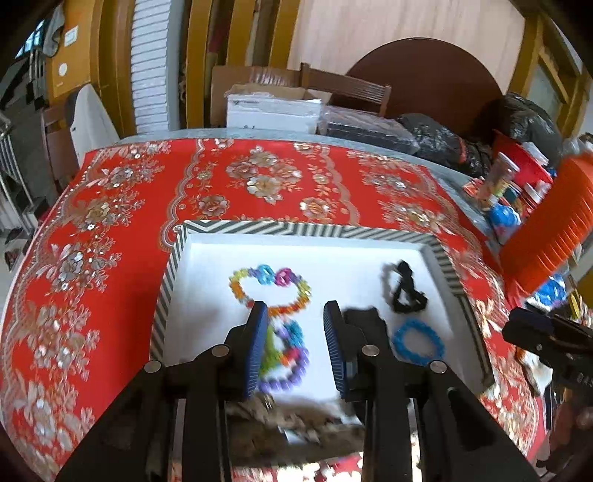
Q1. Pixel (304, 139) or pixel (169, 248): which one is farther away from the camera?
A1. pixel (304, 139)

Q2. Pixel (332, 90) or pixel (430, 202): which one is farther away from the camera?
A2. pixel (332, 90)

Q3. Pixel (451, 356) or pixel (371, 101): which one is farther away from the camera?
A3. pixel (371, 101)

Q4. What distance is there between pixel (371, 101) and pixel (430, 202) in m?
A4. 0.621 metres

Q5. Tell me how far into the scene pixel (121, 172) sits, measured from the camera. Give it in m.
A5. 0.324 metres

